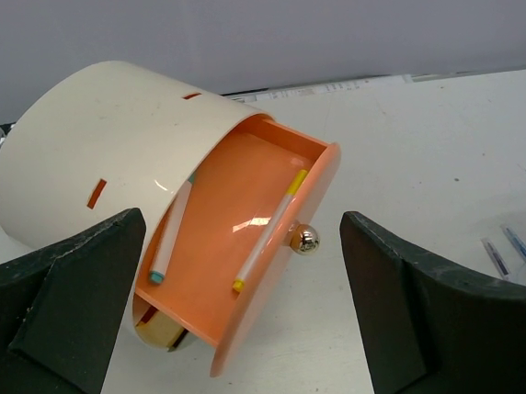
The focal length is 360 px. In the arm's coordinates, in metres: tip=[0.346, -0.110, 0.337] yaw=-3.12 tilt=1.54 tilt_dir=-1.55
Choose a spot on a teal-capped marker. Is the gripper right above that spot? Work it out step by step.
Teal-capped marker: pixel (161, 261)
Spot straight below the gripper: (244, 297)
Offset right in the picture ≈ -0.064 m
Offset up in the picture ≈ 0.038 m
Picture right, in the arm's axes = (cos(yaw), sin(yaw)) = (cos(-3.12), sin(-3.12)) = (-1.000, -0.022)
Picture up, in the arm's axes = (-sin(yaw), cos(yaw)) = (0.022, -1.000)
Move = offset right * picture right + offset up * picture up = -0.064 * (-1.000, -0.022) + 0.038 * (0.022, -1.000) = (0.065, -0.037) m
New position = tip + move = (0.346, -0.110) + (0.065, -0.037) = (0.411, -0.147) m
Length of the move = sqrt(0.065^2 + (-0.037)^2) = 0.075 m
Lined up (within 0.02 m)? 0.075 >= 0.02, so no
